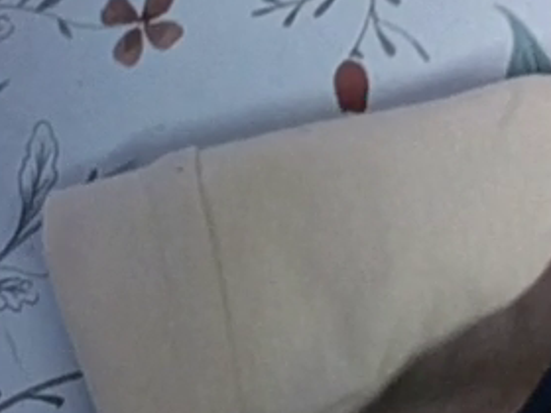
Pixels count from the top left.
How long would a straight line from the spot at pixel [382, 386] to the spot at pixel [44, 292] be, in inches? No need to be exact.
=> 2 inches
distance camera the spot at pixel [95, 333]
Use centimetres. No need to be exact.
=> 9 centimetres
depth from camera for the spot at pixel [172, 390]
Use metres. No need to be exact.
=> 0.09 metres
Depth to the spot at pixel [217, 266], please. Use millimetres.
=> 89 millimetres
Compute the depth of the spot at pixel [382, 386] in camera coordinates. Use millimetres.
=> 88 millimetres
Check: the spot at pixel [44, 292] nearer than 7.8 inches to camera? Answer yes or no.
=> Yes
